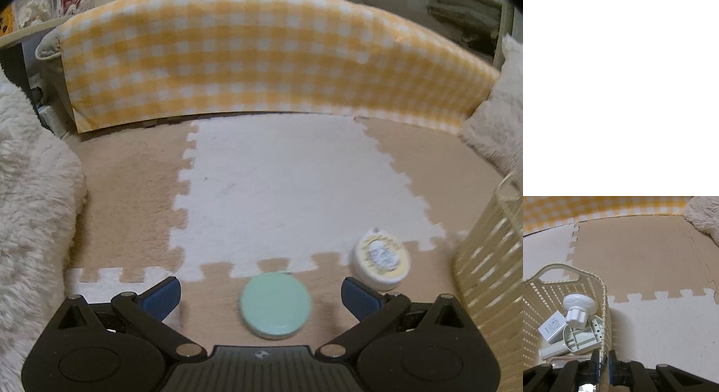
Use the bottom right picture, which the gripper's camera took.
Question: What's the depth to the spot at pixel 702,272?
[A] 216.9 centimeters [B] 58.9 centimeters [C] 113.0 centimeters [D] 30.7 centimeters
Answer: [D]

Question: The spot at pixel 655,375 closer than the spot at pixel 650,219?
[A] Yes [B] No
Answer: [A]

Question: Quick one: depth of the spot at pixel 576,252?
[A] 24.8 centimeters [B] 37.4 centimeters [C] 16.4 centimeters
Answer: [B]

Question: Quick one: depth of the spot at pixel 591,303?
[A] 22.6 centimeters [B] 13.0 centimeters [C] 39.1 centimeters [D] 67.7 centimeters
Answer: [A]

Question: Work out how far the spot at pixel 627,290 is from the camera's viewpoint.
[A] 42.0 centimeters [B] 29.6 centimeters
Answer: [B]

